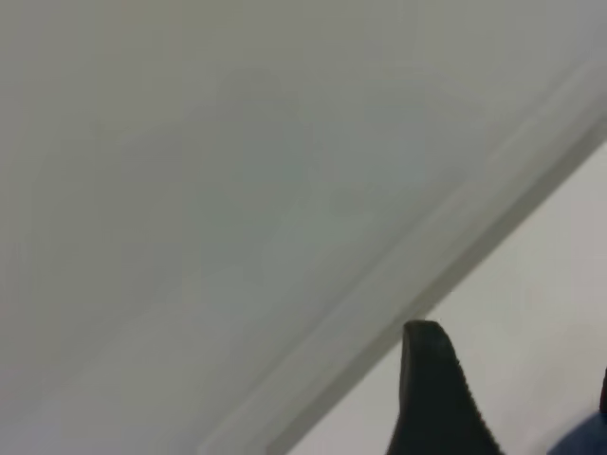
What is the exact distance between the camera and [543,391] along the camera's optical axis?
540 millimetres

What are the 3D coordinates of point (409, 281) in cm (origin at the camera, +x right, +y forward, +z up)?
(11.3, 65.9, -5.3)

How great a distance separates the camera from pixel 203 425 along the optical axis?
22.81 inches

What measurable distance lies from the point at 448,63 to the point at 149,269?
300 mm

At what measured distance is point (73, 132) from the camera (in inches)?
12.90

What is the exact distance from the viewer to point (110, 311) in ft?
1.37

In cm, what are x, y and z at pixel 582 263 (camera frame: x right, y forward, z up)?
(28.3, 60.8, -3.0)

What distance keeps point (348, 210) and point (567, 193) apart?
0.29 meters

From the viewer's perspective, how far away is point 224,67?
36.3 cm

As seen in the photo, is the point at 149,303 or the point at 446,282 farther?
the point at 446,282

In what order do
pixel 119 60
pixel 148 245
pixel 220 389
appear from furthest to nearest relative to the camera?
pixel 220 389 → pixel 148 245 → pixel 119 60

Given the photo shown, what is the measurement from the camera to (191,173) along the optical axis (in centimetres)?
39.2

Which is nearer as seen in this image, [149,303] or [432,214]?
[149,303]

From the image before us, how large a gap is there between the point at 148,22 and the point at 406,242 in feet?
1.23

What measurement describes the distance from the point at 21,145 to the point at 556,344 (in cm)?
48.9

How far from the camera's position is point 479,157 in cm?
61.7

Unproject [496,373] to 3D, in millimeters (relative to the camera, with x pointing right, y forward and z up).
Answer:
(179, 562, -133)

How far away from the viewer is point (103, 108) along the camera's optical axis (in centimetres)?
33.1

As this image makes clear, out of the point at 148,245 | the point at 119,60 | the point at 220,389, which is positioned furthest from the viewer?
the point at 220,389

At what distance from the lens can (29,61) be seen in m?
0.30

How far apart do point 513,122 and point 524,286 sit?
0.573 ft

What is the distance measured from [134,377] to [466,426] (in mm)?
432

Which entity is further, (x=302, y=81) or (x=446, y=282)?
(x=446, y=282)
